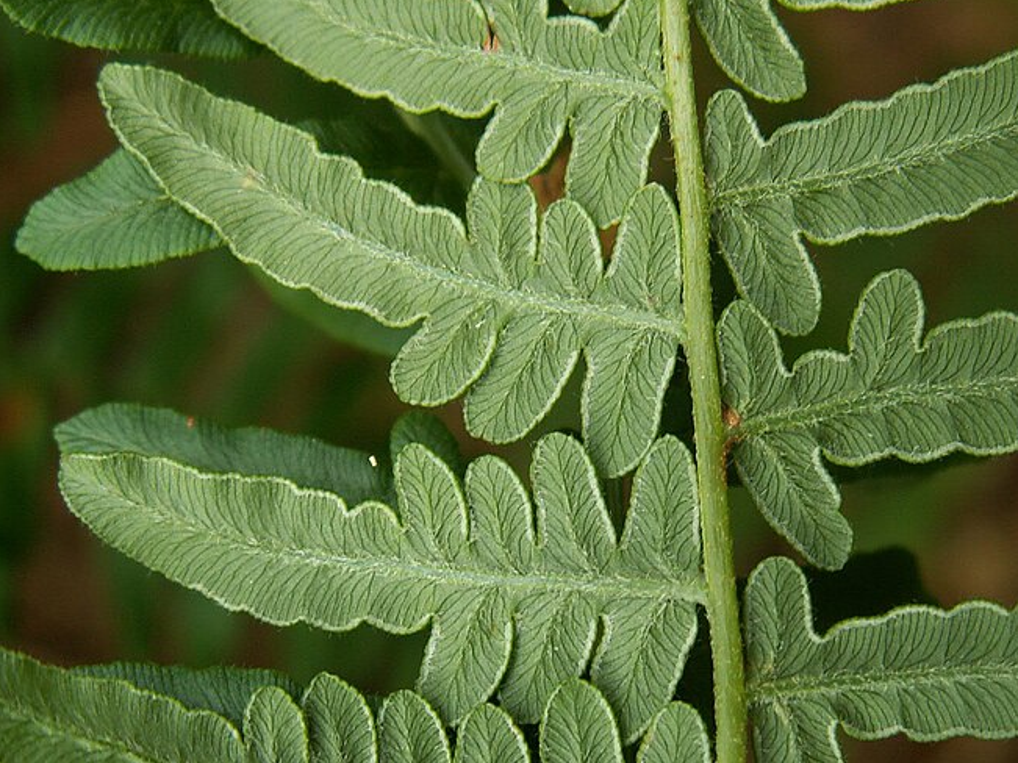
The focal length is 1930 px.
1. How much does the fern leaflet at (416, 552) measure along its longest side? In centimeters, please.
It comes to about 4.5 cm.
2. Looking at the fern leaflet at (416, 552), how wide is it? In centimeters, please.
Somewhere near 1.6 cm.
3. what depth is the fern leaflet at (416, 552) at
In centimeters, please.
Depth: 13.4 cm.
